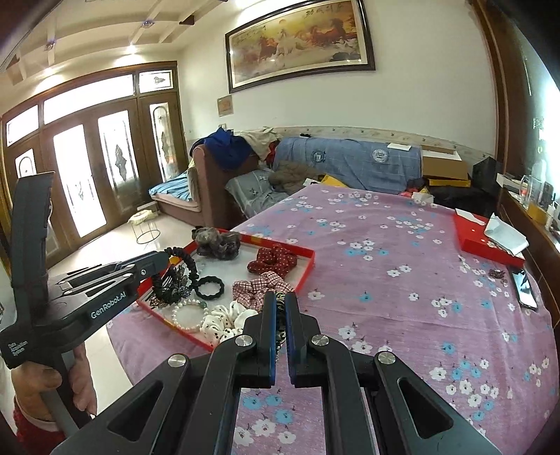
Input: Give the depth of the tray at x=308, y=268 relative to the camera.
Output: ~39 centimeters
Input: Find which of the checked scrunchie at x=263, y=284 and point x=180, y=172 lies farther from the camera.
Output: Point x=180, y=172
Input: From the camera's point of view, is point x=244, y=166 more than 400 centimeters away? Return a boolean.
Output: False
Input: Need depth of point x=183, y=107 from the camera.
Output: ~309 centimeters
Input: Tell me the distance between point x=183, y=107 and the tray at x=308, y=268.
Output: ~406 centimeters
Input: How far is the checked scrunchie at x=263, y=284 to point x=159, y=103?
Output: ~394 centimeters
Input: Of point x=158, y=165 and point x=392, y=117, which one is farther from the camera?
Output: Point x=158, y=165
